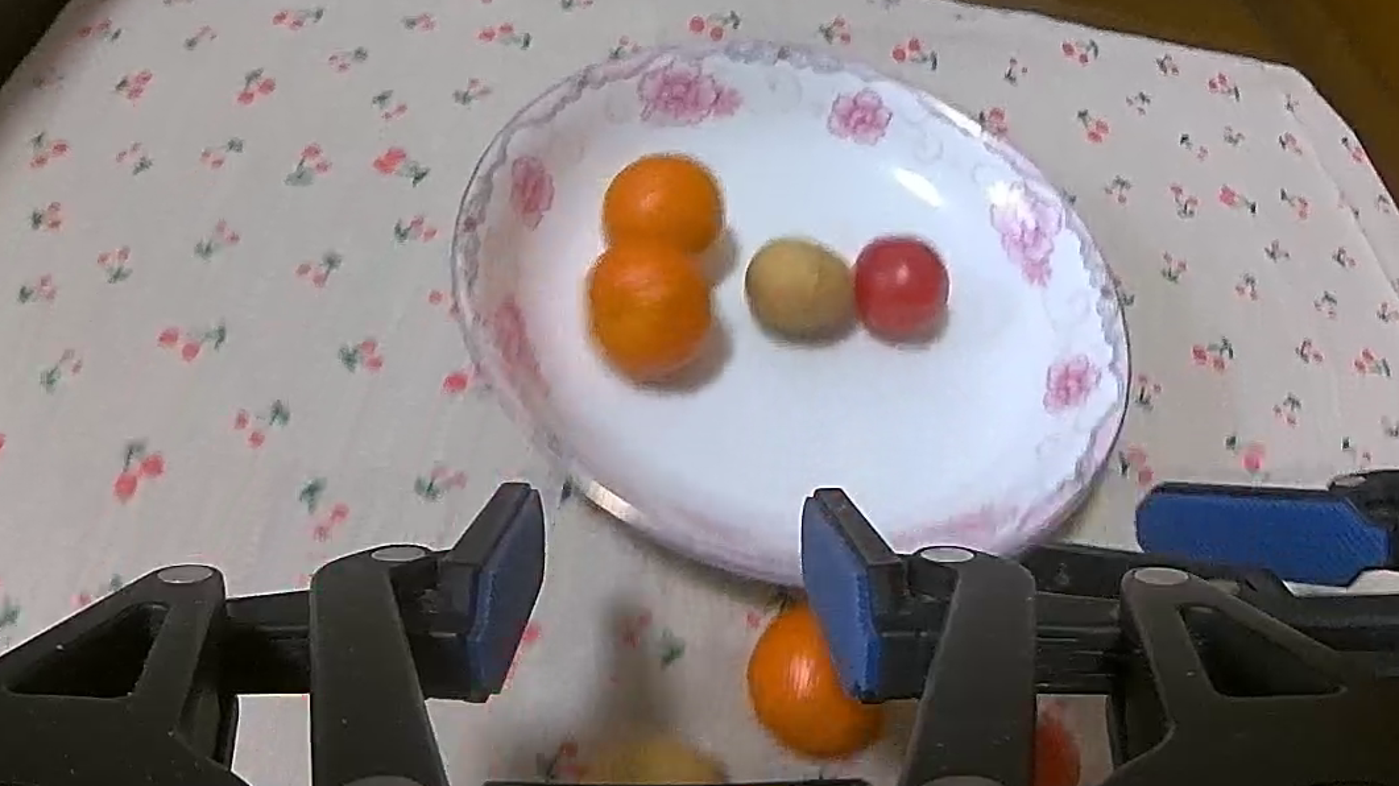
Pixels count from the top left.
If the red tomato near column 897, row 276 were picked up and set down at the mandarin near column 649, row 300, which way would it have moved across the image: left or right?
Left
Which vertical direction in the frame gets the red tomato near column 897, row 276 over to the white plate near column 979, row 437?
Down
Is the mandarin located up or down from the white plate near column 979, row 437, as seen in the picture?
Up
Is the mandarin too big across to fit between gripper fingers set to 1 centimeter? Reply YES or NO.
YES
